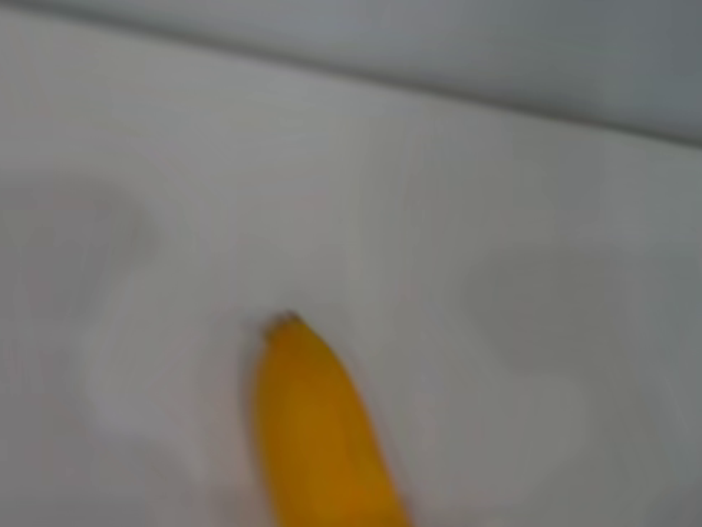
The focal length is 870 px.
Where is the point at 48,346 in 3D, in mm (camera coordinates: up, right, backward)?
(-26, -95, -272)

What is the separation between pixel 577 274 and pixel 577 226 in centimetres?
2.4

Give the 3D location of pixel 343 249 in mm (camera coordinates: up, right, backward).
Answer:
(6, -3, -340)

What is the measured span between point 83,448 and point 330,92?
0.176 metres

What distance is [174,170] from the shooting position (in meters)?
0.315

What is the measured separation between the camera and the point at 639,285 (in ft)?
1.365

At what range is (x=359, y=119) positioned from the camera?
1.201 feet

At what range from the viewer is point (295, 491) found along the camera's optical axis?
273 mm

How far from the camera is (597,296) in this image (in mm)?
400

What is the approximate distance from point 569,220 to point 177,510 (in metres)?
0.223

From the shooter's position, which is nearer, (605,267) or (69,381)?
(69,381)

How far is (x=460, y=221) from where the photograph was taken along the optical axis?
374 millimetres

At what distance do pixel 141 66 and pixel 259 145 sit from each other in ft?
0.170

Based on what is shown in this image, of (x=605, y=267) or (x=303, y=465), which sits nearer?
(x=303, y=465)

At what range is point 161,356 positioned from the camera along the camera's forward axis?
289 millimetres

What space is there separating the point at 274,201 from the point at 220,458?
3.93 inches

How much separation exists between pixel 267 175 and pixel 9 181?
0.094 metres

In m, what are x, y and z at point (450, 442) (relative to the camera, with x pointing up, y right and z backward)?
(-0.069, 0.038, -0.338)

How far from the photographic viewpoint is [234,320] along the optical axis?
1.003 ft

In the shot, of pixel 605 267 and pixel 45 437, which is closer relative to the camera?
pixel 45 437

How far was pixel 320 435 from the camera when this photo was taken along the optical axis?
0.275 metres
